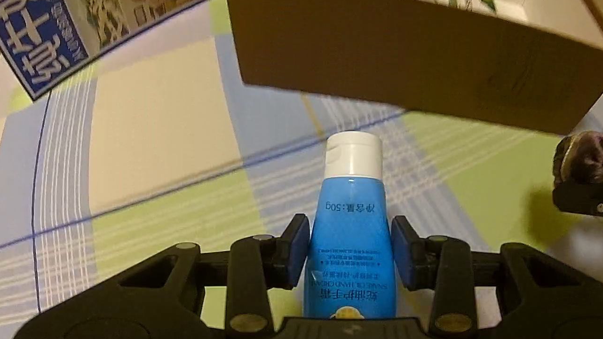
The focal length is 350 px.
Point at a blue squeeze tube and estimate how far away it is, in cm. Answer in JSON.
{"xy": [351, 281], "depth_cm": 13.3}
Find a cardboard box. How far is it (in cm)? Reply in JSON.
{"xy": [534, 65], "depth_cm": 25.8}
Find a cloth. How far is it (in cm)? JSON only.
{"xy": [154, 150], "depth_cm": 27.7}
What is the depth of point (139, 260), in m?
0.221
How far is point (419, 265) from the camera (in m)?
0.103
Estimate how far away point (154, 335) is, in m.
0.051
